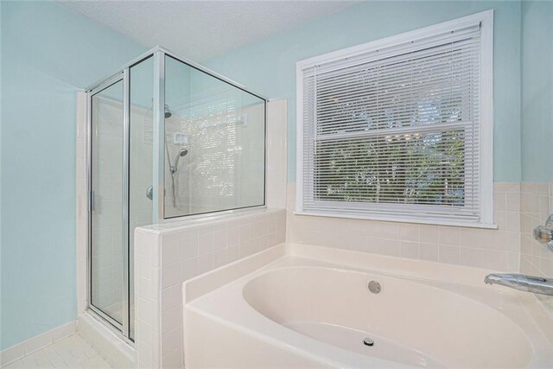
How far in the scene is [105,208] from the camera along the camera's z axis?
1894 mm

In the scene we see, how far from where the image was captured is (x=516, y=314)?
1209 millimetres

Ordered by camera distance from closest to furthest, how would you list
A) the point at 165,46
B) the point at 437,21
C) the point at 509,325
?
the point at 509,325
the point at 437,21
the point at 165,46

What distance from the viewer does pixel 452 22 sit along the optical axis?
1.55 meters

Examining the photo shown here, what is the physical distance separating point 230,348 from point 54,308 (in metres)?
1.61

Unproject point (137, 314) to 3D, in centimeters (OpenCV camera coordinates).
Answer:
(-70, 66, 126)

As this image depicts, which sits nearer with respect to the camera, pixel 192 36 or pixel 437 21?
pixel 437 21

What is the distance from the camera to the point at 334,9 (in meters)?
1.95

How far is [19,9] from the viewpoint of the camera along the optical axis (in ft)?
5.48

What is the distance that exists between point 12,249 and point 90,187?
587mm

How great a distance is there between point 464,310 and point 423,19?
5.94 ft

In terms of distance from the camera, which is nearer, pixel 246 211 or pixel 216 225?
pixel 216 225

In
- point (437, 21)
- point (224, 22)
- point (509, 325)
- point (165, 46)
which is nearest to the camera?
point (509, 325)

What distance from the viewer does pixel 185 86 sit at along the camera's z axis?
1.60 meters

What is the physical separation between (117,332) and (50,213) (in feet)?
3.21

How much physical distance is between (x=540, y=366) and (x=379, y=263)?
935 millimetres

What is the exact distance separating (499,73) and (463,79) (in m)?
0.17

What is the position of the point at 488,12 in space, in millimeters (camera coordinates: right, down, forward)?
(1235, -1001, 1454)

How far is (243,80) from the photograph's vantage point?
2441 millimetres

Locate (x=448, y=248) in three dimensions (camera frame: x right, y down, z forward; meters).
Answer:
(1.09, 0.41, 1.58)

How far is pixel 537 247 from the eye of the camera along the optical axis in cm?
124

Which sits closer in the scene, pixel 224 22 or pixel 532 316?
pixel 532 316

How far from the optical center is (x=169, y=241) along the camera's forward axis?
1.22 m
